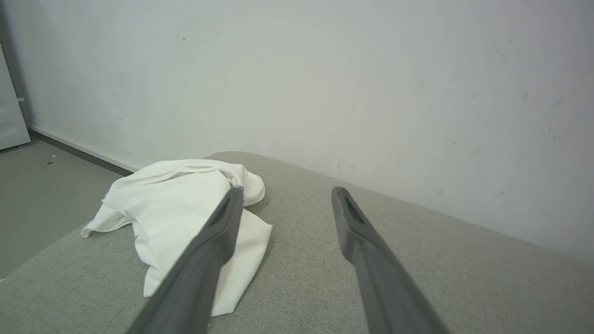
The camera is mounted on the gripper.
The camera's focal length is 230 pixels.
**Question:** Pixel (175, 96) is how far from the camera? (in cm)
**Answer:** 74.3 cm.

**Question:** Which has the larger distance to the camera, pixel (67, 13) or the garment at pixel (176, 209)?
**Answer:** Pixel (67, 13).

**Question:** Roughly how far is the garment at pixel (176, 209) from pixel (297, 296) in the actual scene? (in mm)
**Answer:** 154 mm.

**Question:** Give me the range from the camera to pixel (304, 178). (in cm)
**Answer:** 45.9 cm.

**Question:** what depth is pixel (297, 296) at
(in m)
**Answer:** 0.234 m.

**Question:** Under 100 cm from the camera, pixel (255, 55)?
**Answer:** Yes.

